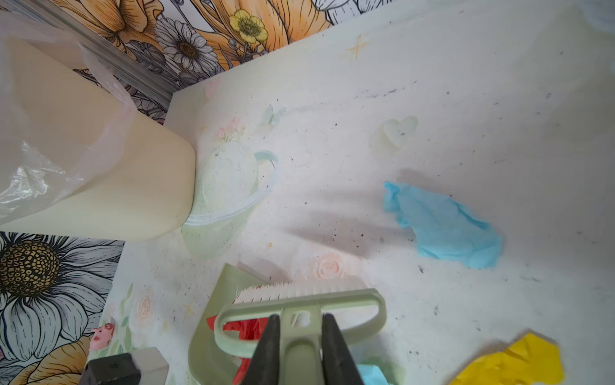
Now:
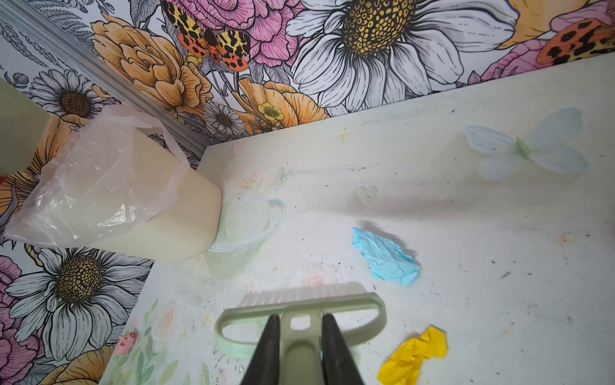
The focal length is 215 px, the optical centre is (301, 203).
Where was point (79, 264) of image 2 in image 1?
[26, 251]
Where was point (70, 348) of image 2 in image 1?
[37, 345]
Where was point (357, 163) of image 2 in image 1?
[381, 86]
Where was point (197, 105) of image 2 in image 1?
[145, 27]
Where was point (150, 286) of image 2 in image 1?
[122, 269]
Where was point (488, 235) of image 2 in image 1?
out of view
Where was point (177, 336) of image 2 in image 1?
[157, 328]
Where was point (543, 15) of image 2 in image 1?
out of view
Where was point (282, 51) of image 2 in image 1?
out of view
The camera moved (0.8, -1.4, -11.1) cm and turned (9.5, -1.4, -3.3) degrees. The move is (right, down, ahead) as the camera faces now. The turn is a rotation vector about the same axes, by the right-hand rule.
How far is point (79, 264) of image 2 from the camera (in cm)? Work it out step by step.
Same point in image 1: (26, 251)
Lens distortion: small
Without the rotation = (26, 251) rotated by (-9.5, 1.4, 3.3) degrees = (24, 272)
Disparity in x = 24 - 79 = -55 px
Pixels from centre = 24 - 301 = -277 px
Depth = (focal length · move right - pixels from centre · move ahead) / disparity = (215 · 0.8 - (-277) · (-11.1)) / (-55) = (172 - 3074.7) / (-55) = -2902.7 / (-55) = 52.8 cm
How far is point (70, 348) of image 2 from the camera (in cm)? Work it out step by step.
Same point in image 1: (37, 345)
Lens distortion: small, but non-square pixels can throw off triangulation
Depth by eye ≈ 51.6 cm
